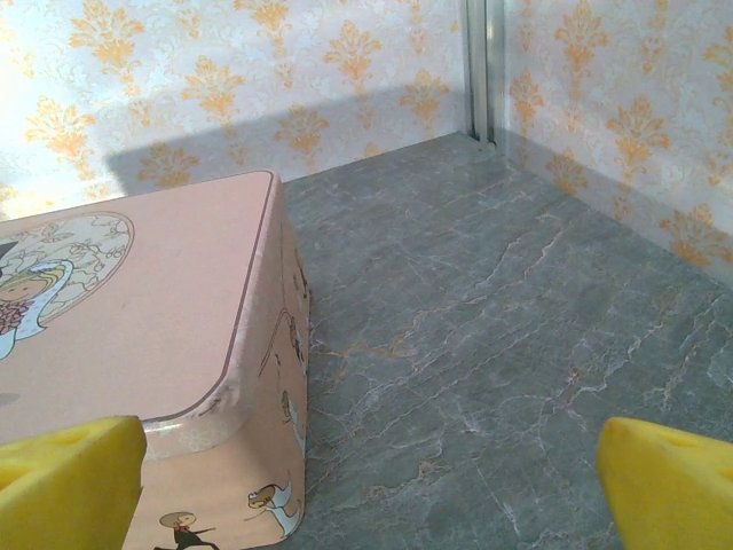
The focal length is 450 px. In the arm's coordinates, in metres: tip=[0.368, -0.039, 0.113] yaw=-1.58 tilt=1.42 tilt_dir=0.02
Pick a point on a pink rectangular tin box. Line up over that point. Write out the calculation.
Pink rectangular tin box: at (156, 306)
Going straight down, the gripper lands: below the picture
Error right in the picture ≈ -0.085 m
Error up in the picture ≈ 0.074 m
Picture right, in the arm's axes = (cos(yaw), sin(yaw)) = (cos(-1.58), sin(-1.58)) = (-0.009, -1.000)
Picture up, in the arm's axes = (-sin(yaw), cos(yaw)) = (1.000, -0.009)
Move = error right × picture right + error up × picture up = -0.085 × (-0.009, -1.000) + 0.074 × (1.000, -0.009) = (0.075, 0.084) m
Target = tip + move = (0.368, -0.039) + (0.075, 0.084) = (0.443, 0.045) m
Length of the move = √(0.075² + 0.084²) = 0.113 m
Already lined up (within 0.02 m)? 0.113 ≥ 0.02, so no
